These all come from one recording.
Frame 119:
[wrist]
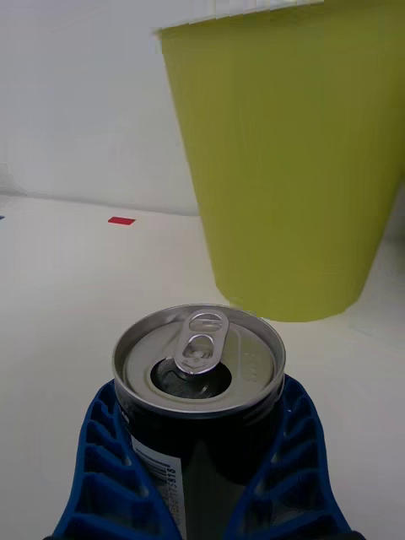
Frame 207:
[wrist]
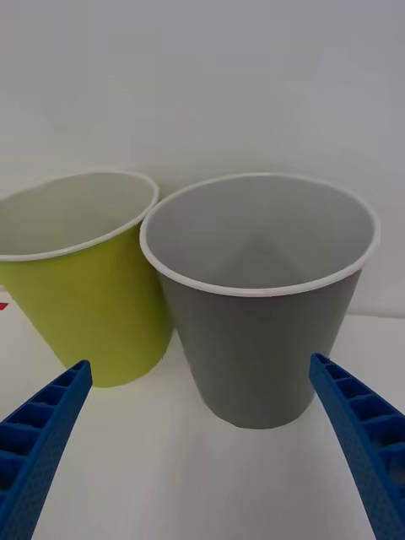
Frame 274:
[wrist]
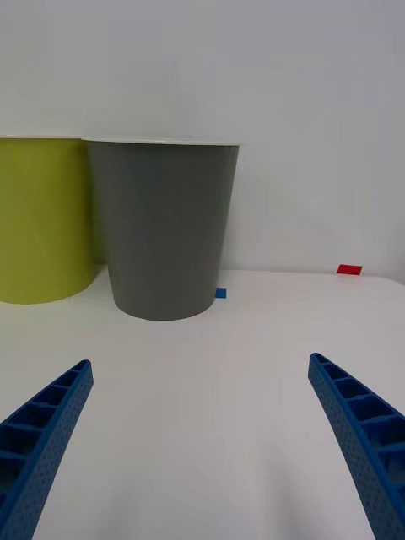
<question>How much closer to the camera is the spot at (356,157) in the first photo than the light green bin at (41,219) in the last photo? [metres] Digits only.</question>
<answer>0.233</answer>
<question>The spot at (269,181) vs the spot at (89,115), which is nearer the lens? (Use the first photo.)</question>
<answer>spot at (269,181)</answer>
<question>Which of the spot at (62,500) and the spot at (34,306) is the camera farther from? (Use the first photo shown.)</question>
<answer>spot at (34,306)</answer>
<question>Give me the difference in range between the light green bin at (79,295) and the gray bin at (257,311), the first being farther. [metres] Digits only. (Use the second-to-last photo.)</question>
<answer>0.092</answer>
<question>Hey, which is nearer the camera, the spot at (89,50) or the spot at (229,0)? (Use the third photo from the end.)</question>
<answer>spot at (229,0)</answer>
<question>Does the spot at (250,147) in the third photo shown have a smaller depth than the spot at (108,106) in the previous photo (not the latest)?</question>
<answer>no</answer>
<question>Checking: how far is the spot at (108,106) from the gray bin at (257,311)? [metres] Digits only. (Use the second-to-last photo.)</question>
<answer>0.299</answer>
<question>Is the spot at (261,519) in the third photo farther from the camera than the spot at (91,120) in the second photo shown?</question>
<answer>no</answer>
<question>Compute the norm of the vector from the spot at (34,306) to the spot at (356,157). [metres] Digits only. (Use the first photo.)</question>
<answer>0.338</answer>
